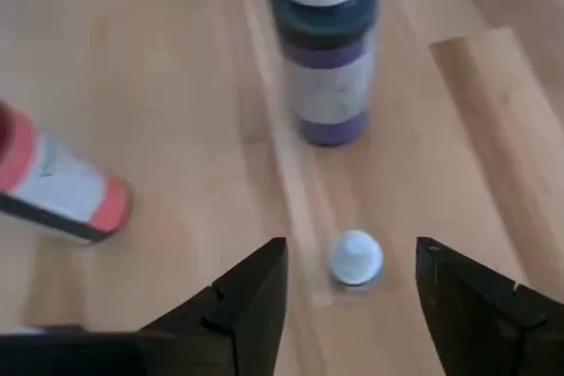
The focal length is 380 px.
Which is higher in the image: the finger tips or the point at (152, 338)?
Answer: The finger tips
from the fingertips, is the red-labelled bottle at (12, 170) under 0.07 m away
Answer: No
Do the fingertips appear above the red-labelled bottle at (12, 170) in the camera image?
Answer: No
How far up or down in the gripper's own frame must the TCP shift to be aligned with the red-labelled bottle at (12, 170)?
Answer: Up 0.021 m
